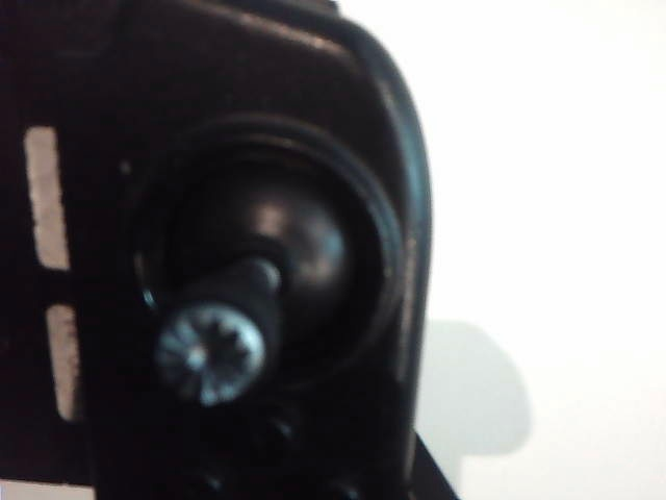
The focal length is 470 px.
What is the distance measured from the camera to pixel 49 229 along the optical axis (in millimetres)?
65

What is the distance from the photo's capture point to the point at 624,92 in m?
0.092

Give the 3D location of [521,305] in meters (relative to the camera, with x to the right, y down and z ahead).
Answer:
(0.042, 0.013, 0.108)

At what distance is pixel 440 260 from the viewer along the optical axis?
105 mm

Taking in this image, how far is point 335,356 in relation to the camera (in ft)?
0.200

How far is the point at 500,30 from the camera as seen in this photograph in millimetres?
89

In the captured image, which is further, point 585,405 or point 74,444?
point 585,405

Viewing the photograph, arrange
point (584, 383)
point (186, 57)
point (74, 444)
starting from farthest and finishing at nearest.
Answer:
point (584, 383) → point (74, 444) → point (186, 57)

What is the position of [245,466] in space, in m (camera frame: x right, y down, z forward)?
(-0.013, 0.030, 0.065)

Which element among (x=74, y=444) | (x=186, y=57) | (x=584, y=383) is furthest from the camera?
(x=584, y=383)

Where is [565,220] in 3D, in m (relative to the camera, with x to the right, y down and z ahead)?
(0.048, -0.006, 0.101)

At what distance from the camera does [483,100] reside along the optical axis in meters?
0.093

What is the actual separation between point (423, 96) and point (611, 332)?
0.069 metres

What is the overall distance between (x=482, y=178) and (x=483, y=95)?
0.054 ft

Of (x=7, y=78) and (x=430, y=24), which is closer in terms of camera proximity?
(x=7, y=78)

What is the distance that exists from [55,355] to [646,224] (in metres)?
0.114

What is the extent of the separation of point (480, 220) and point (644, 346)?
0.165 ft

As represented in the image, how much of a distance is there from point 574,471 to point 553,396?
0.025 meters

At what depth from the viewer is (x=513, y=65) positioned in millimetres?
91

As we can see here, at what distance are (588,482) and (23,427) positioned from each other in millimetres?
130

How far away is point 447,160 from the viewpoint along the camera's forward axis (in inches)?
3.83

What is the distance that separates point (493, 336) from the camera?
11.1 cm

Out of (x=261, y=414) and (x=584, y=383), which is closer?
(x=261, y=414)
